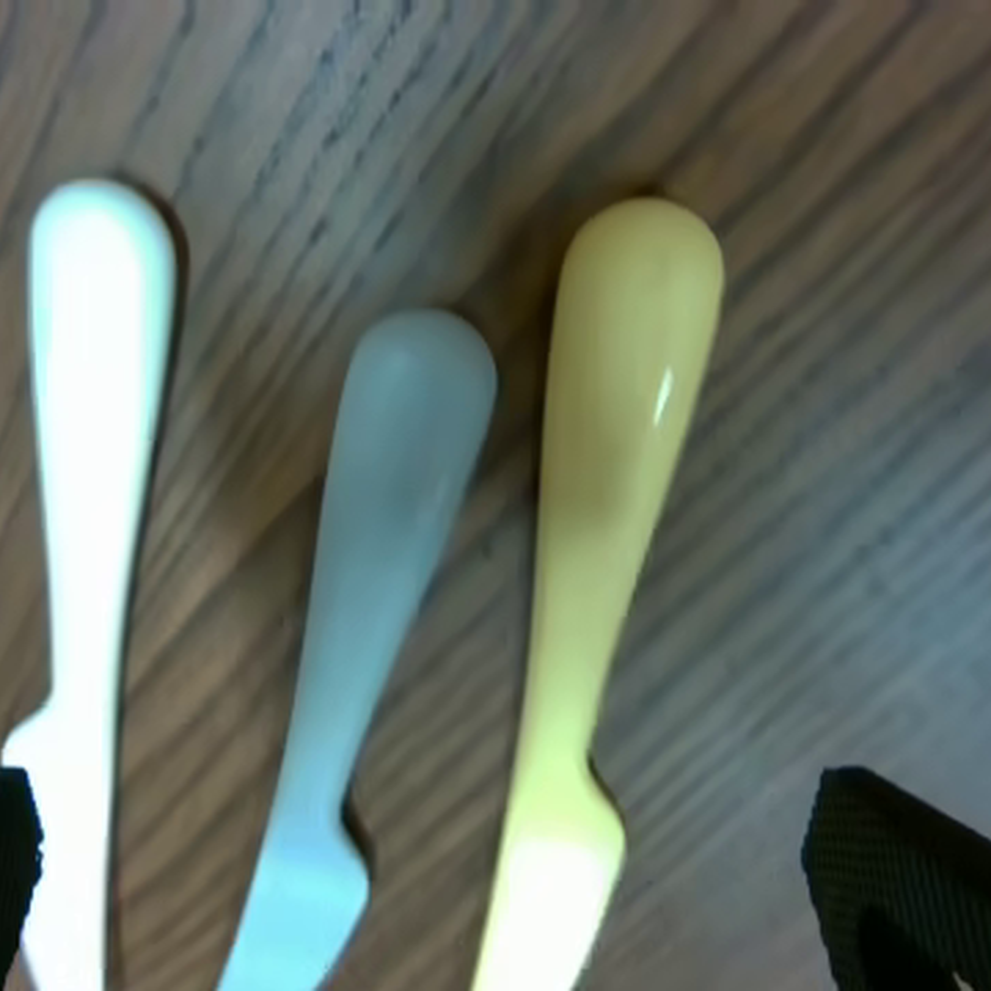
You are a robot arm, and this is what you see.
my fingertips and the yellow knife at (623, 496), less than 0.1 m apart? (Y/N) Y
my fingertips and the white knife at (100, 414), less than 0.19 m apart? (Y/N) Y
my fingertips and the grey-blue knife at (395, 554), less than 0.04 m apart? (Y/N) N
